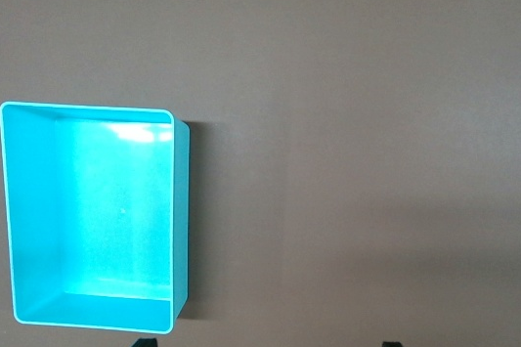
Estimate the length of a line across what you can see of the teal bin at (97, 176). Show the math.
Physical span ≈ 25.4 cm
Opposite edges: (6, 216), (186, 218)
Span in pixels = sqrt((186 - 6)^2 + (218 - 216)^2) = 180 px
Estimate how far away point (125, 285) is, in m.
0.656
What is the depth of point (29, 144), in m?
0.571
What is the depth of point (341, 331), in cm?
65.6
